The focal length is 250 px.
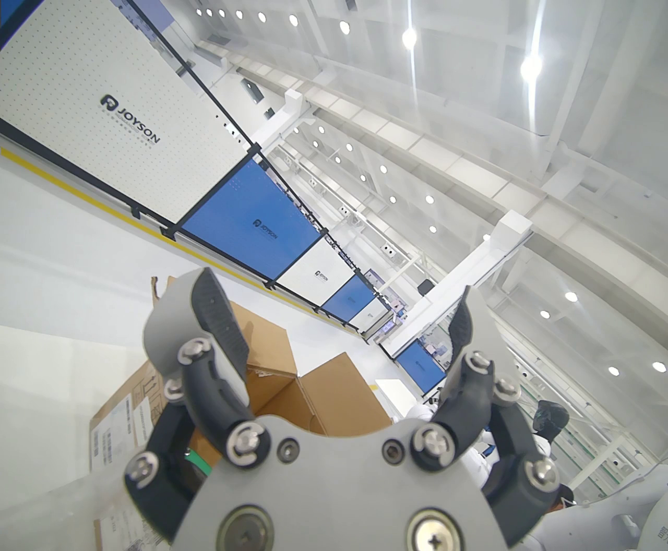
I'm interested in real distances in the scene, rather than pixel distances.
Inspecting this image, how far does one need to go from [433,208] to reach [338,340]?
4.715 m

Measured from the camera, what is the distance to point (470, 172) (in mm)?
5595

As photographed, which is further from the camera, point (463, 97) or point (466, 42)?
point (463, 97)

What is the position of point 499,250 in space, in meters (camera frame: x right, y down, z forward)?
(3.511, -0.560, 5.488)

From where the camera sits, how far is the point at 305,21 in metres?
5.908

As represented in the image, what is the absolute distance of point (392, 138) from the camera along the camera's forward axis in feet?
21.043

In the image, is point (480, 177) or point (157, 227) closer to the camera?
point (157, 227)

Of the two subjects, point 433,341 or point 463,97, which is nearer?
point 463,97

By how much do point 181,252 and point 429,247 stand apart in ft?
23.600

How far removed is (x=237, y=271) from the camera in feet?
9.638

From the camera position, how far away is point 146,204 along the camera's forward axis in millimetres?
1959

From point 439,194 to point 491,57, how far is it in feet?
9.737

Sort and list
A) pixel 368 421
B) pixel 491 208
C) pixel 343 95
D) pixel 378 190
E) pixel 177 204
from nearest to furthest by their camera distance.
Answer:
pixel 368 421
pixel 177 204
pixel 491 208
pixel 343 95
pixel 378 190

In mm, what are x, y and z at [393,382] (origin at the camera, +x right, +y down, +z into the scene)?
(446, 911, 2117)

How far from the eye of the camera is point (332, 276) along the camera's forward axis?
164.11 inches

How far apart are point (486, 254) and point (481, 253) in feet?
0.361

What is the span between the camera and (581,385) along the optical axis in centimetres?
613.4

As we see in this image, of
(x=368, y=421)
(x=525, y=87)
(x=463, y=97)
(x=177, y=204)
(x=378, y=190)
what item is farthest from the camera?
(x=378, y=190)

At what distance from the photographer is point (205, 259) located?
2483 mm

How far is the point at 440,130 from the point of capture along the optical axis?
18.818ft

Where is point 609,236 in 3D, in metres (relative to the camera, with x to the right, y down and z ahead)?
(4.887, -0.717, 4.195)

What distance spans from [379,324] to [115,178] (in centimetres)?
552.8

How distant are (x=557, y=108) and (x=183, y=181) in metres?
5.607
